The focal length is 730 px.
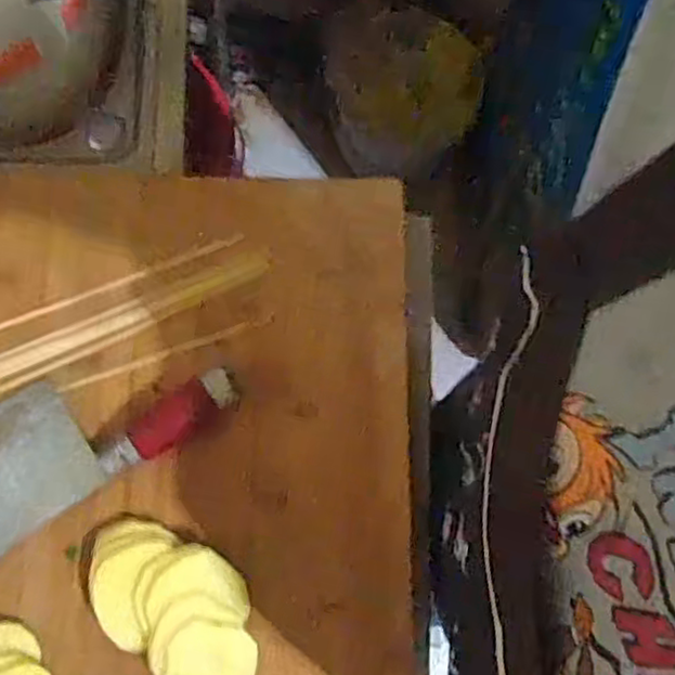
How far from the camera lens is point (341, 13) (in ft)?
3.586

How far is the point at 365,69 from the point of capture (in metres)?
1.180

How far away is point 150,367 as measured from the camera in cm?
52.2

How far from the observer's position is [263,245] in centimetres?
54.6

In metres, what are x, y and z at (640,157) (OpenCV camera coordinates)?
(0.084, -0.051, 0.219)

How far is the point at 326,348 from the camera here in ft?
1.795

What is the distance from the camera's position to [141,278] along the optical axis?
53.4cm

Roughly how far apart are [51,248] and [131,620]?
0.903 feet

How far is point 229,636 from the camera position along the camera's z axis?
0.482m

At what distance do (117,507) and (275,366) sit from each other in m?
0.152

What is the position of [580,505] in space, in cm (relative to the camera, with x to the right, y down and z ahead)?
(8.0, 5.7, 25.3)

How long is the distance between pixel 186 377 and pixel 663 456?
0.364 metres

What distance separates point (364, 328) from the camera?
0.551 metres

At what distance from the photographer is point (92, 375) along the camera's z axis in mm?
515

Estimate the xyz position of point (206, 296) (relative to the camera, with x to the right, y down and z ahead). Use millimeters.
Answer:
(-101, -30, 538)

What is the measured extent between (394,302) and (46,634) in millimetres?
342
